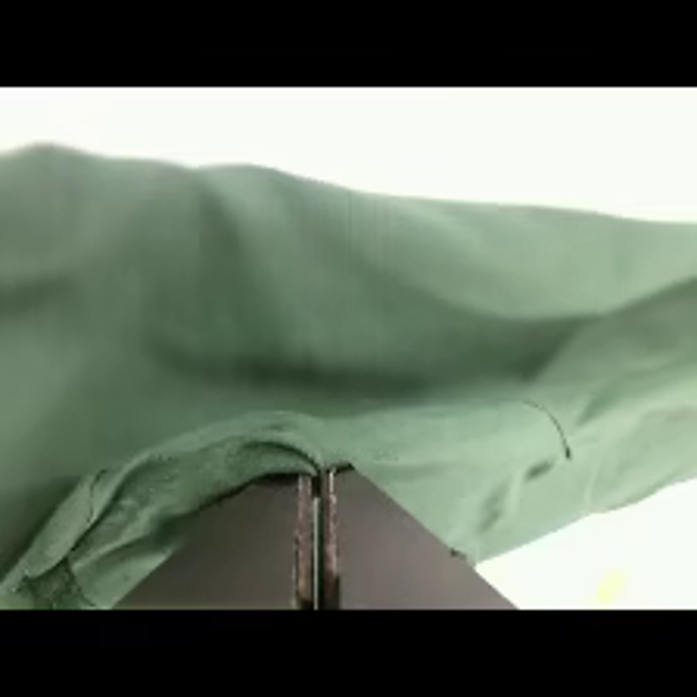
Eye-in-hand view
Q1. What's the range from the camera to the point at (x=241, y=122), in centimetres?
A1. 21.3 cm

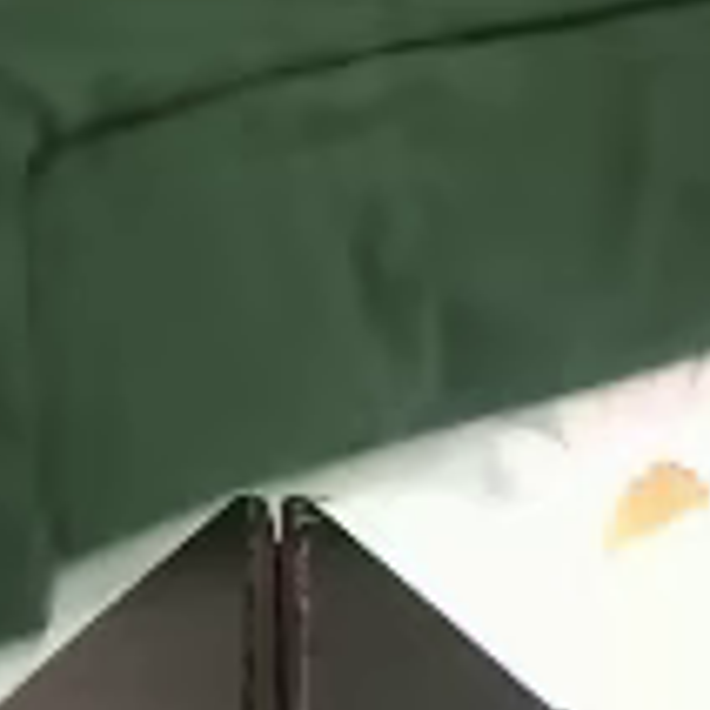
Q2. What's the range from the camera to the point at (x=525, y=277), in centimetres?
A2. 35.5 cm

